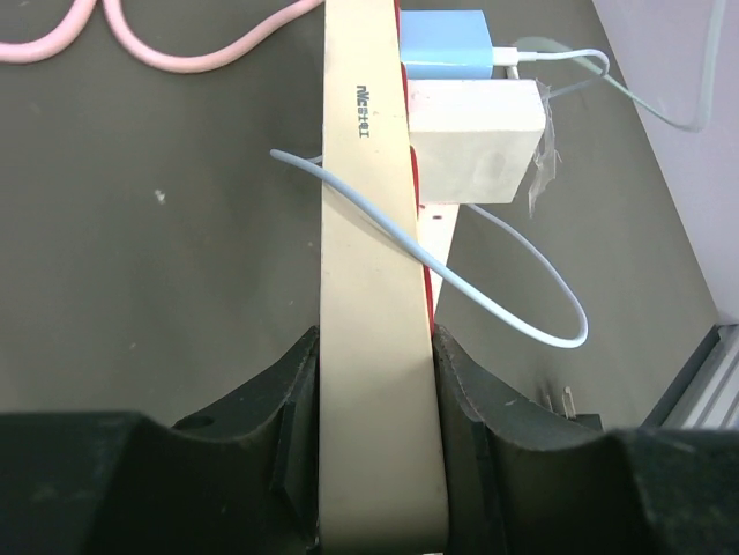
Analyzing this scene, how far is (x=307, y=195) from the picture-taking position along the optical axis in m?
0.256

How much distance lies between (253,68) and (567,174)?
0.949 feet

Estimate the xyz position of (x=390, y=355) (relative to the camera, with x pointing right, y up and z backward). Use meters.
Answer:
(0.004, -0.019, -0.111)

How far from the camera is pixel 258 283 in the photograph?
0.754 feet

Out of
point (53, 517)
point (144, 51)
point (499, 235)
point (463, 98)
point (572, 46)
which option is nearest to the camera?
point (53, 517)

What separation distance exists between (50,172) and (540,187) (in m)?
0.335

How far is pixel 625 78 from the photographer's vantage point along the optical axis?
1.725 feet

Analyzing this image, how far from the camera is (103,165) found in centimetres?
20.1

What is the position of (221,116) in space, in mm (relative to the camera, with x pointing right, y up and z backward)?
(-81, 85, -236)

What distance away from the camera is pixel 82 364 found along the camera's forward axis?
0.183 metres

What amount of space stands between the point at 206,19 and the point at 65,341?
18.0 centimetres

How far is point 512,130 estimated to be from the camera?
0.178m

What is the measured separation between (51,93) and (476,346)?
268 mm

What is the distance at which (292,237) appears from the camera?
0.806 feet

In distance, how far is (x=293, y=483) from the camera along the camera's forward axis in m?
0.089

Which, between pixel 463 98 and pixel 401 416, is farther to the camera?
pixel 463 98

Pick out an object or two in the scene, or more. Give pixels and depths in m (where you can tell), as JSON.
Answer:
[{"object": "blue adapter", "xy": [446, 44], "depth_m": 0.198}, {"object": "pale cable", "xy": [498, 309]}, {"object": "white adapter", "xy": [476, 139], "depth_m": 0.182}]

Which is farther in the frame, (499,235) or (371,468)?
(499,235)
